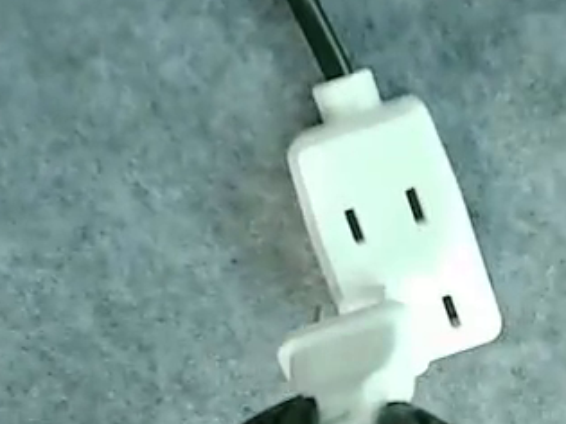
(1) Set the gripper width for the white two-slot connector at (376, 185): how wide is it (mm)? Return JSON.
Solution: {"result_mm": 29}
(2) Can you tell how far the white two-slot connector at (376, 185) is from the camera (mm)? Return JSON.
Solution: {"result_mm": 149}
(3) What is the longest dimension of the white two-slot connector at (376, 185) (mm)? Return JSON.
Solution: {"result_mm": 56}
